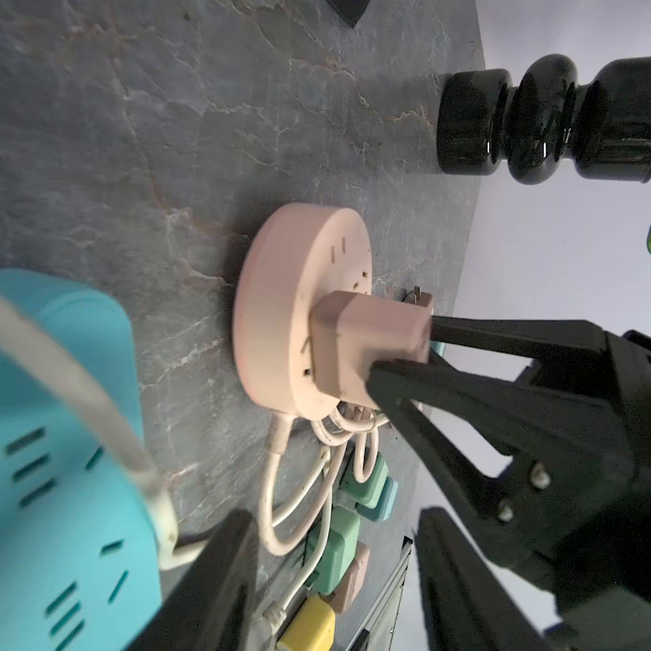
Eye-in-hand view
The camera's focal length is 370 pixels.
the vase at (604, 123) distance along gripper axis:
0.273 metres
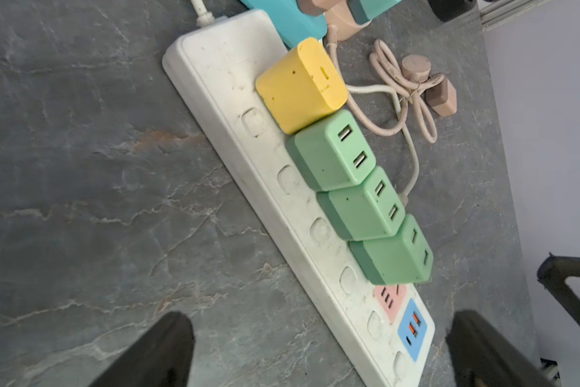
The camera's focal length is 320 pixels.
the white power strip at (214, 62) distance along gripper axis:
0.131 metres
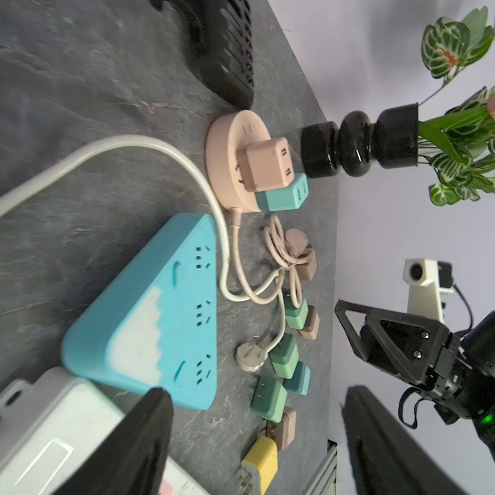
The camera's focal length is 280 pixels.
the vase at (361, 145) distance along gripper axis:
0.404 metres
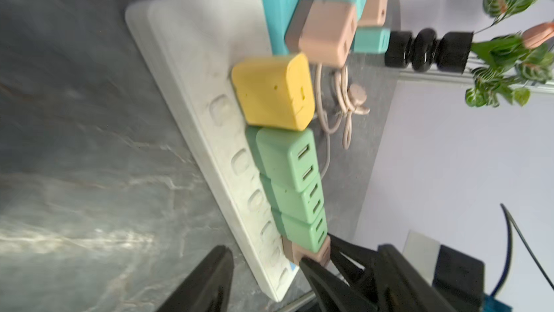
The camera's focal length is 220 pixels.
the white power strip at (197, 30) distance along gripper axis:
0.066 metres
